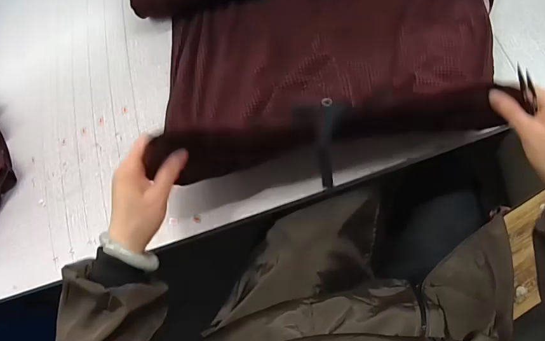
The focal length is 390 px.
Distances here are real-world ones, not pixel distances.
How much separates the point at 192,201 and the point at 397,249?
30.0cm

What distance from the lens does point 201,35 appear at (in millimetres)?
539

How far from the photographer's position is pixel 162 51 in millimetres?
572

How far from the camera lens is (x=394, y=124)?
391 mm

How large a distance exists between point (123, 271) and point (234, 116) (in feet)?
0.725

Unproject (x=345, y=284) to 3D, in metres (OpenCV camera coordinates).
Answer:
(0.092, 0.143, 0.472)

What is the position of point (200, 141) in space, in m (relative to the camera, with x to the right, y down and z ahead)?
(-0.069, -0.028, 0.372)

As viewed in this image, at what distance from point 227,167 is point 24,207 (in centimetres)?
40.0

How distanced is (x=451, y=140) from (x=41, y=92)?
2.205 feet

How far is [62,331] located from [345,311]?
0.310m

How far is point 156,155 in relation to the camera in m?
0.377

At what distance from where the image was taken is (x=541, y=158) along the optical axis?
0.308 m

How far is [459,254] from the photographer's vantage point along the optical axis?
18.99 inches

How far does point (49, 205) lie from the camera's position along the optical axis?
0.546m

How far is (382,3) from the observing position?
49.1cm

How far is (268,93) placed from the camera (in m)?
0.475

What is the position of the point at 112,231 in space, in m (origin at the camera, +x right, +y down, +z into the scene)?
(-0.162, 0.060, 0.371)
